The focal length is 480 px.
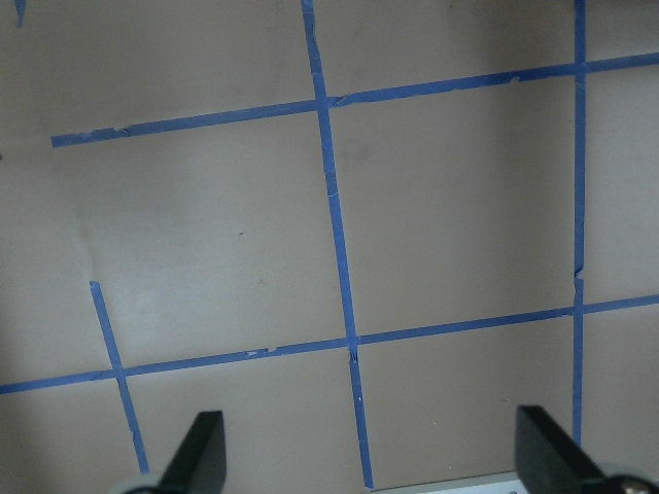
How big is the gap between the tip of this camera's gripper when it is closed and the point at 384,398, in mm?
376

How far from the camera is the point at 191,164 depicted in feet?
1.458

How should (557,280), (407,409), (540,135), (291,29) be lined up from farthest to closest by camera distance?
(407,409) > (557,280) > (540,135) > (291,29)

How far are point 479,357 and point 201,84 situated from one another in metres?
0.387

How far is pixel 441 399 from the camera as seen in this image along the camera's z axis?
1.709 ft

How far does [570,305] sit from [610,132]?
0.175 meters

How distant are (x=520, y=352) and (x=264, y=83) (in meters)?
0.375

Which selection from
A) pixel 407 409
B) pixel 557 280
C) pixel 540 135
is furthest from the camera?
pixel 407 409

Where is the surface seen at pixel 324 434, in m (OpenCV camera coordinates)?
(-0.007, 0.207, 0.528)

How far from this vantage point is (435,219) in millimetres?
466

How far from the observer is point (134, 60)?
41.9 centimetres

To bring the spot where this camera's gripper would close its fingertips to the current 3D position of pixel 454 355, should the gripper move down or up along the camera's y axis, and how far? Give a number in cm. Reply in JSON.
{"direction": "down", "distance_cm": 5.7}

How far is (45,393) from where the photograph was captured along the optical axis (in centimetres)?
50.4

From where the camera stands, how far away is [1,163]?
0.438 meters

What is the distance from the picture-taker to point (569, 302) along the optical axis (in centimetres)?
49.5

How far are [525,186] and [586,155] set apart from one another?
6.3 centimetres

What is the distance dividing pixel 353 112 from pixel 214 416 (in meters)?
0.345

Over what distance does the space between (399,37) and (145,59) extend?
22.3cm

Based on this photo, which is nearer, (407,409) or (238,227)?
(238,227)

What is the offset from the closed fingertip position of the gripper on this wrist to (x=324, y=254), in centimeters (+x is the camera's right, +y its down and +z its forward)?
(-1.8, -5.0, 31.2)

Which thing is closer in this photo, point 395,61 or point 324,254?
point 395,61

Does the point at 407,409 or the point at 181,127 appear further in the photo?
the point at 407,409

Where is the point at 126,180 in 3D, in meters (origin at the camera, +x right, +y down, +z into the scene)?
(-0.192, -0.062, 0.447)

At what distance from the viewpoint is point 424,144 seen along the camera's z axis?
17.56 inches

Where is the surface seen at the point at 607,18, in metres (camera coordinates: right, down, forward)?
(0.244, -0.203, 0.421)

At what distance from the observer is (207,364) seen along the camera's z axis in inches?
19.72

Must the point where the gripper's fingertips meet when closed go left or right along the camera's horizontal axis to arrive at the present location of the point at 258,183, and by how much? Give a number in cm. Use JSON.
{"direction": "left", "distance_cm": 8.0}
